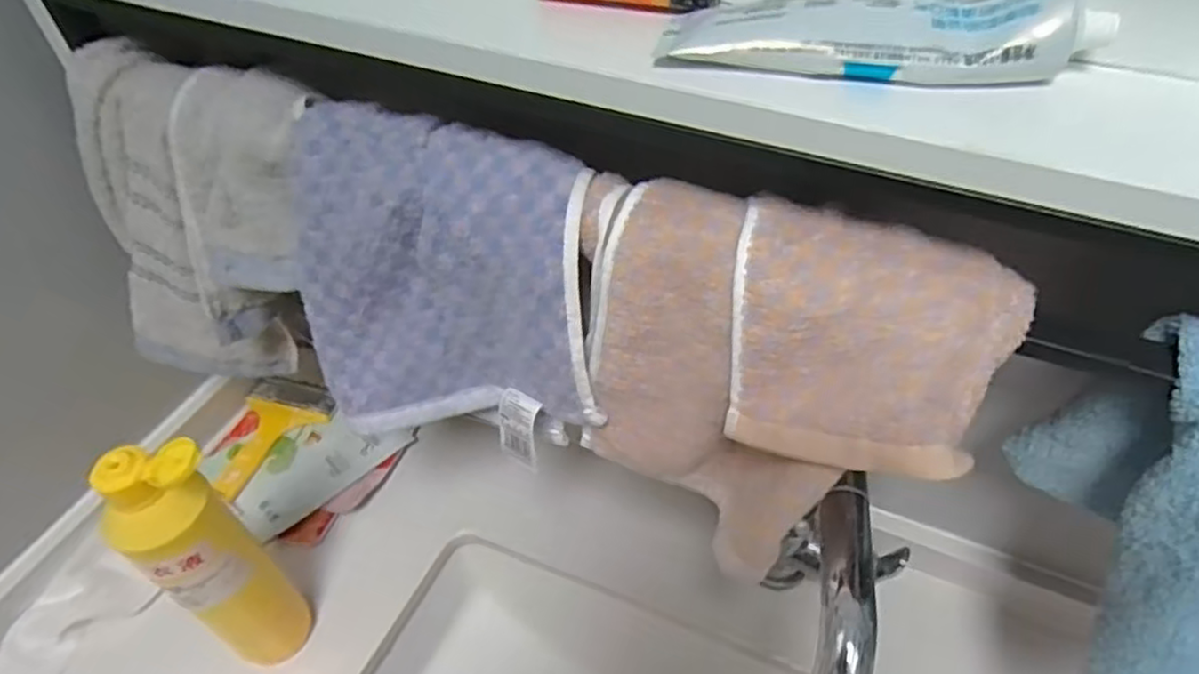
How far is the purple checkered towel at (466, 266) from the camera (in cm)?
37.6
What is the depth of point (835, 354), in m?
0.283
